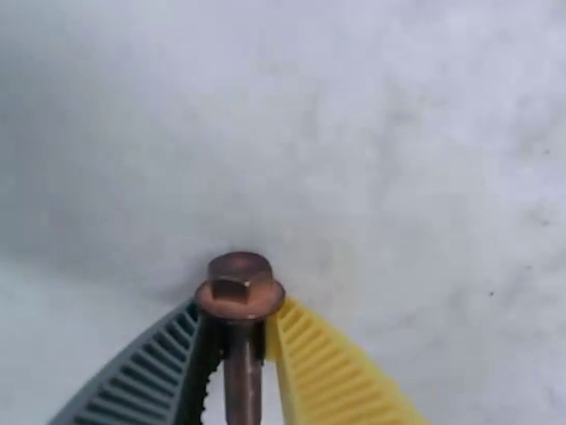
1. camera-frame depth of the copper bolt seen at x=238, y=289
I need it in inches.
4.3 in
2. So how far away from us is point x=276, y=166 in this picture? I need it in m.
0.104 m
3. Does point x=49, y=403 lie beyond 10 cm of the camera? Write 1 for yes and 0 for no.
1
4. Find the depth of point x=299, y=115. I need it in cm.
9.7 cm
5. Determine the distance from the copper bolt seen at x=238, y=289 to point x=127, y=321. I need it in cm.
4.3 cm
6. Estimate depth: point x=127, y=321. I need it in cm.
13.3 cm
